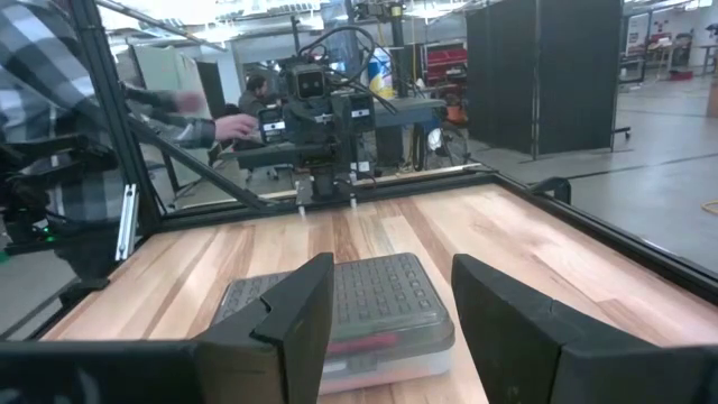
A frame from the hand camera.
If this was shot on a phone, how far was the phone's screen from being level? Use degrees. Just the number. 71
